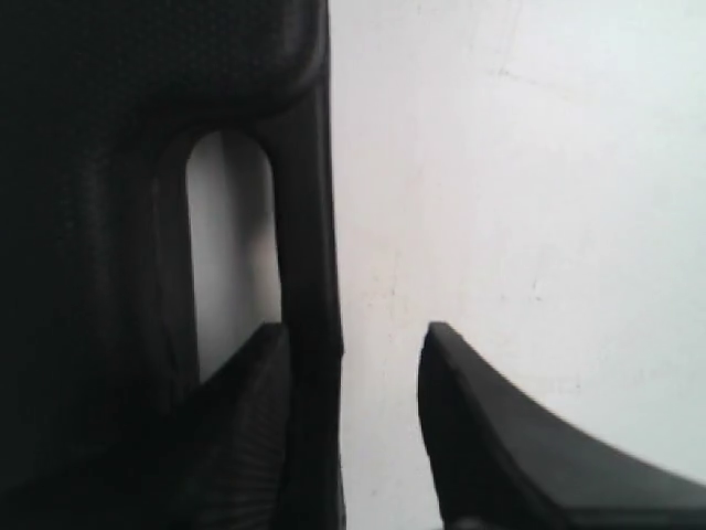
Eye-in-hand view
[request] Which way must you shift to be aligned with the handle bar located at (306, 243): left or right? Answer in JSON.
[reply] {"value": "left"}
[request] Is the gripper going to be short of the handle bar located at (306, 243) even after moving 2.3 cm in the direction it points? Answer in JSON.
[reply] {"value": false}
